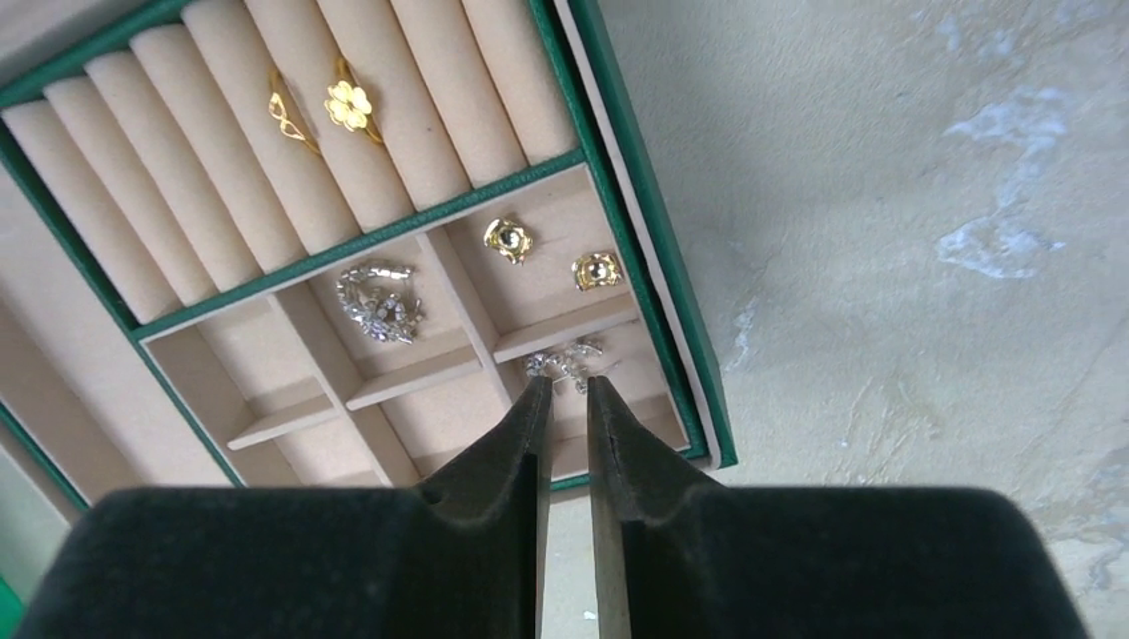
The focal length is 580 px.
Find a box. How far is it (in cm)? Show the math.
Pixel: (213, 216)
Edges: (60, 242), (675, 242)
Size in the image = 675 - 60 = 615 px
True size: about 16.8 cm
Depth = focal length * true size / size in the image = 580 * 16.8 / 615 = 15.8 cm
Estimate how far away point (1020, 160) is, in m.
0.17
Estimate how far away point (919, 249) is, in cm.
18.8
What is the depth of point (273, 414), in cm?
19.0
